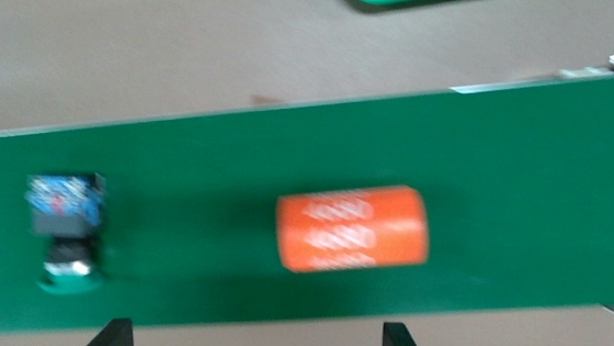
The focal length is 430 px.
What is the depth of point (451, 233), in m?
0.28
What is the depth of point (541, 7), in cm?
31.8
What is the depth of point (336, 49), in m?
0.34
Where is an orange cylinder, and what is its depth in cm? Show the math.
Position in the image: (351, 229)
Opposite edges: (277, 235), (427, 223)
Size in the image = √((427 - 277)² + (235 - 223)²) = 150 px
Actual size ≈ 8.1 cm
Depth = focal length × actual size / size in the image = 430 × 8.1 / 150 = 23.2 cm
